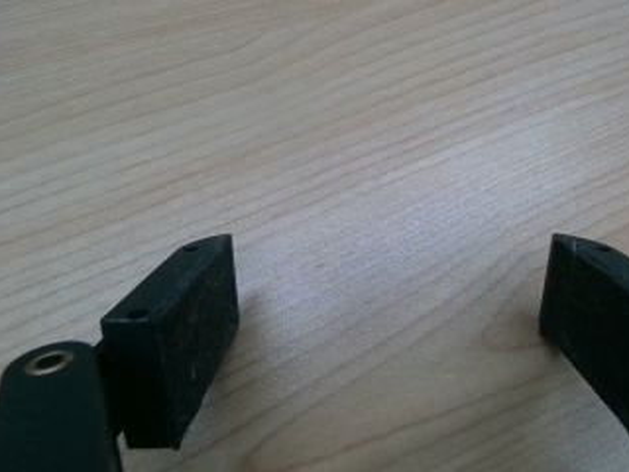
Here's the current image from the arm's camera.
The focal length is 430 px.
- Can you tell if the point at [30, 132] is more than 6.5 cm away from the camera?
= yes
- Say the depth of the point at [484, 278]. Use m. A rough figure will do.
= 0.11
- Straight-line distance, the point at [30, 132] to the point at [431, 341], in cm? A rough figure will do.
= 14
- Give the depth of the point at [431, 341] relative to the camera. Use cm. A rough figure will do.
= 10
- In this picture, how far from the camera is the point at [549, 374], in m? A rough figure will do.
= 0.10
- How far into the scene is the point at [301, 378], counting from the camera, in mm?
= 99
